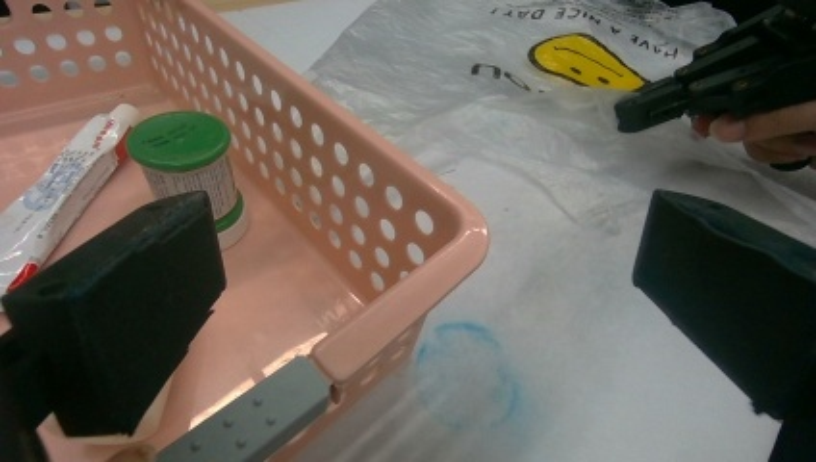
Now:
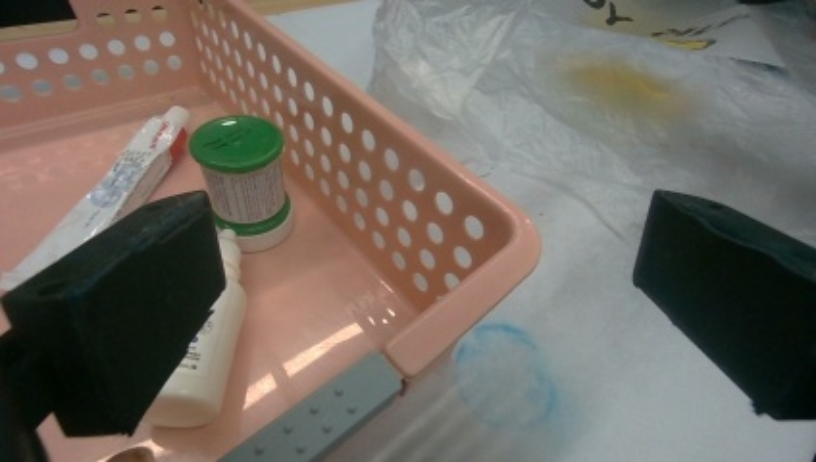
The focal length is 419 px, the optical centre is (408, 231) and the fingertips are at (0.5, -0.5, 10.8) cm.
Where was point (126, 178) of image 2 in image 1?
[64, 180]
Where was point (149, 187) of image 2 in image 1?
[91, 189]
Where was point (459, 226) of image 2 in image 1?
[409, 221]
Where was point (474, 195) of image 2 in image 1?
[422, 188]
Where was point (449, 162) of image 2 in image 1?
[396, 154]
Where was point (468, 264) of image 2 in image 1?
[421, 261]
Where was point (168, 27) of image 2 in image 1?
[114, 22]
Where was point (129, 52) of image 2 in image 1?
[72, 48]
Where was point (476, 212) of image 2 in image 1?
[424, 206]
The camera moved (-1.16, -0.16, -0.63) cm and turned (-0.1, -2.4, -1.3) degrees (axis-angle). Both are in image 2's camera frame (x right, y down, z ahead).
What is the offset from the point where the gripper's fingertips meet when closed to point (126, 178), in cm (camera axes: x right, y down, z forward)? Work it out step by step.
Match in image 1: (64, 180)
Lens distortion: small
Corrected for the turn = (64, 180) rotated by (0.1, 2.4, 1.3) degrees = (94, 174)
Shift in x = 94 - 126 = -32 px
Pixels from centre = 94 - 408 = -314 px
Depth = (focal length * move right - pixels from centre * move ahead) / shift = (419 * (-1.16) - (-314) * (-0.63)) / (-32) = (-486.04 - 197.82) / (-32) = -683.86 / (-32) = 21.4 cm
Right of the camera = (x - centre x) * depth / focal length = (126 - 408) * 21.4 / 419 = -14.4 cm
Down from the camera = (y - centre y) * depth / focal length = (178 - 231) * 21.4 / 419 = -2.7 cm
From the fingertips = (right, down, depth) - fingertips = (-14.4, -2.7, 21.4) - (0.5, -0.5, 10.8) = (-14.9, -2.2, 10.6) cm
Between the fingers? no
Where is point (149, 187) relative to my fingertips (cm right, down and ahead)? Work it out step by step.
Match in image 1: (91, 189)
Lens distortion: small
Corrected for the turn = (91, 189) rotated by (0.1, 2.4, 1.3) degrees = (119, 183)
Shift in x = 119 - 149 = -30 px
Pixels from centre = 119 - 408 = -289 px
Depth = (focal length * move right - pixels from centre * move ahead) / shift = (419 * (-1.16) - (-289) * (-0.63)) / (-30) = (-486.04 - 182.07) / (-30) = -668.11 / (-30) = 22.3 cm
Right of the camera = (x - centre x) * depth / focal length = (149 - 408) * 22.3 / 419 = -13.8 cm
Down from the camera = (y - centre y) * depth / focal length = (187 - 231) * 22.3 / 419 = -2.3 cm
From the fingertips = (right, down, depth) - fingertips = (-13.8, -2.3, 22.3) - (0.5, -0.5, 10.8) = (-14.3, -1.8, 11.5) cm
Between the fingers? no
